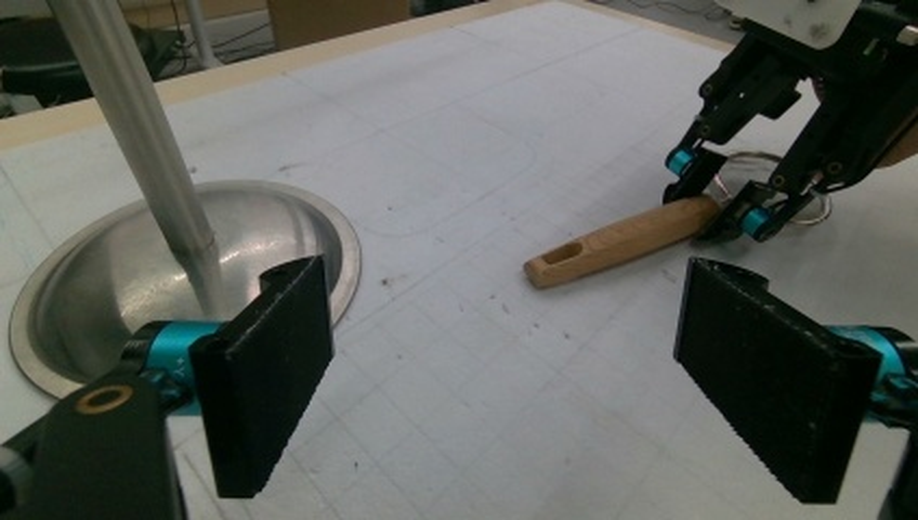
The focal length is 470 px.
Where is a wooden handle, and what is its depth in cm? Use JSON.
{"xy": [620, 243], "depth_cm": 23.8}
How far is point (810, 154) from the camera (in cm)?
22.3
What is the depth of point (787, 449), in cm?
7.3
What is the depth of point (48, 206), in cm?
25.6
